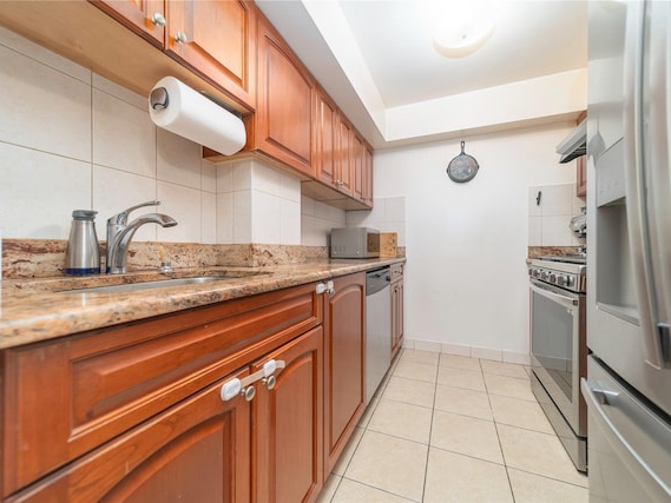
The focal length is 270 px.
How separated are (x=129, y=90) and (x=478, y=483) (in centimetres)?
209

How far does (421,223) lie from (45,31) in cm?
246

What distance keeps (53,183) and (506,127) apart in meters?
2.80

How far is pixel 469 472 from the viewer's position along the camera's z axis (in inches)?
44.8

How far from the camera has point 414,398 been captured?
1710 mm

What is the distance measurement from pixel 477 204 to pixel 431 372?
4.93 ft

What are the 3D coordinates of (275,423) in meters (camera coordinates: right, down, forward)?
(-0.16, 0.46, 0.73)

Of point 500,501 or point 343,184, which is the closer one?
point 500,501

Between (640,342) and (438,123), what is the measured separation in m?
2.28

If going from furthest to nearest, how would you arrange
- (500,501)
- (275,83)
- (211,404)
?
(275,83), (500,501), (211,404)

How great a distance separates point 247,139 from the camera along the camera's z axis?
121cm

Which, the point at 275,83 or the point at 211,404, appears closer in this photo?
the point at 211,404

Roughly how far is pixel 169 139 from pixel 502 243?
248cm

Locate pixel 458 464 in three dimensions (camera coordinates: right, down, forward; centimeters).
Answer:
(56, 96, 118)

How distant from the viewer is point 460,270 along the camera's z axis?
2.43 meters

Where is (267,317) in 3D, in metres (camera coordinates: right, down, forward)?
(-0.18, 0.17, 0.72)

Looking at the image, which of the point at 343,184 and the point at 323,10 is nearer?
the point at 323,10

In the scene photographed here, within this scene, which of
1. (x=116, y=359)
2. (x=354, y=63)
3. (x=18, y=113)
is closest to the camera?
(x=116, y=359)

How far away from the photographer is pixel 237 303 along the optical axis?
0.62 metres

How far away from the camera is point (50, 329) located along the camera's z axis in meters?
0.34

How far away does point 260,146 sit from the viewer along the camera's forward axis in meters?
1.21

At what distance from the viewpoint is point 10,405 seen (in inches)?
12.5

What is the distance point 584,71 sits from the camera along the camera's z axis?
1889mm
